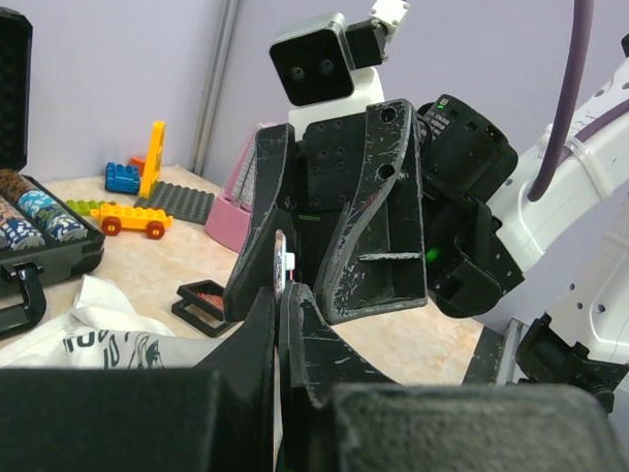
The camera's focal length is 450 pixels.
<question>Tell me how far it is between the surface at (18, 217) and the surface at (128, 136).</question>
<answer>approx. 400 mm</answer>
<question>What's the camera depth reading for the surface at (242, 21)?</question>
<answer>approx. 908 mm</answer>
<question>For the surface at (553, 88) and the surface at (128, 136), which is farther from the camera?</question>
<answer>the surface at (128, 136)</answer>
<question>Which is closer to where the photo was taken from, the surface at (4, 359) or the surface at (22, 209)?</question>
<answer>the surface at (4, 359)</answer>
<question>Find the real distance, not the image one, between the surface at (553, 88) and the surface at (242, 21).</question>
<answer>approx. 594 mm</answer>
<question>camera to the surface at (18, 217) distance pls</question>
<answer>approx. 479 mm</answer>
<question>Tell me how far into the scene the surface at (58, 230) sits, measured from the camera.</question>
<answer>approx. 501 mm</answer>
